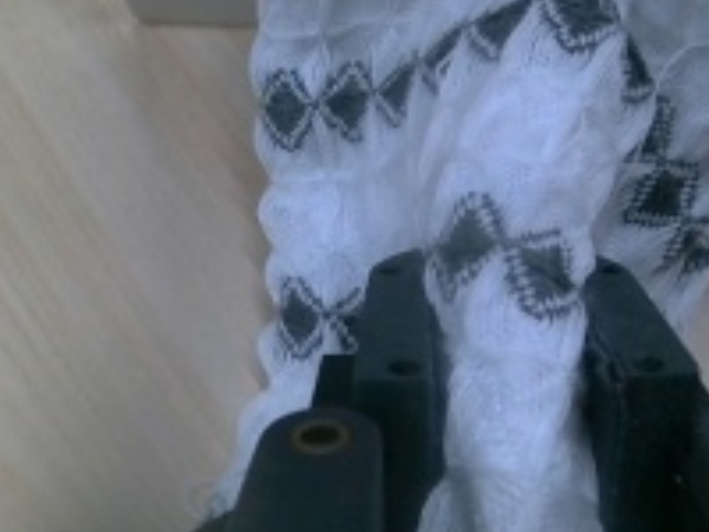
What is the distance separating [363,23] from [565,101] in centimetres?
3.5

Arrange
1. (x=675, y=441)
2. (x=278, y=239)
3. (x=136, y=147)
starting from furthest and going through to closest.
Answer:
1. (x=136, y=147)
2. (x=278, y=239)
3. (x=675, y=441)

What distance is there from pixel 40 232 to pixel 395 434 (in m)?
0.092

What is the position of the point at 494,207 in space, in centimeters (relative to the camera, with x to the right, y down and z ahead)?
(1.5, -0.6, 8.0)

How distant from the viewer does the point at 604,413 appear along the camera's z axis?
75 millimetres

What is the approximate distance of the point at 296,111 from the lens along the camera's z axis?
115 millimetres

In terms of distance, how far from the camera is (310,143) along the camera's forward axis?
114mm

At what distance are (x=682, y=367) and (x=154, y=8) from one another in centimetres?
13.0

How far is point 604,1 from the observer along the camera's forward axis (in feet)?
0.273

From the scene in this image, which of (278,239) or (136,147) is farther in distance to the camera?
(136,147)

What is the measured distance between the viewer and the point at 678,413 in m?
0.072

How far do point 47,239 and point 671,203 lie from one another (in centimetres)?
10.5

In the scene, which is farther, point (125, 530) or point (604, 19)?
point (125, 530)

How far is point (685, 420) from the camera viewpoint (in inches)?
2.83

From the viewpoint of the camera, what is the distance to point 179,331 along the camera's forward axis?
0.130m

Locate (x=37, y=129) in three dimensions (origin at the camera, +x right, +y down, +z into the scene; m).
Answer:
(-0.060, -0.026, 0.154)

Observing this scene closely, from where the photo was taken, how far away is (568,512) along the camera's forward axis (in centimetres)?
6.9
